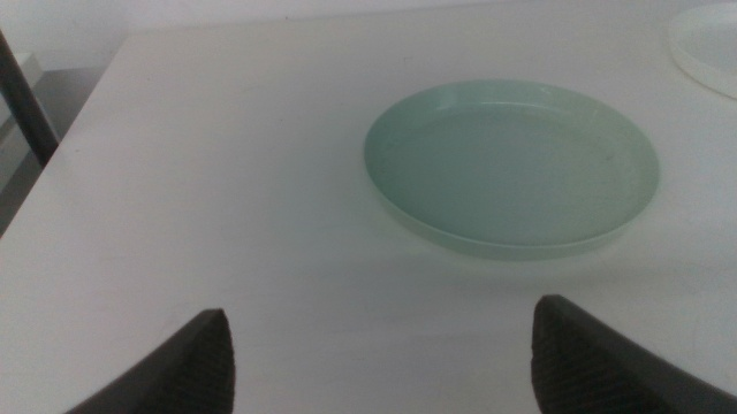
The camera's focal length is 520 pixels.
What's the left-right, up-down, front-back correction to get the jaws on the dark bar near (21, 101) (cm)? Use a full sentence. From the current fingertip position, the dark bar near (21, 101) is reached by moving 25.7 cm left, 0.8 cm up and 28.3 cm forward.
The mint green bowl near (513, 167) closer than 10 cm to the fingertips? no
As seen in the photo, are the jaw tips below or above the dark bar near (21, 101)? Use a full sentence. The jaw tips appear below the dark bar near (21, 101) in the photo.
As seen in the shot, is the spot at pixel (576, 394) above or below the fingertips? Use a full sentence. The spot at pixel (576, 394) appears below the fingertips in the shot.
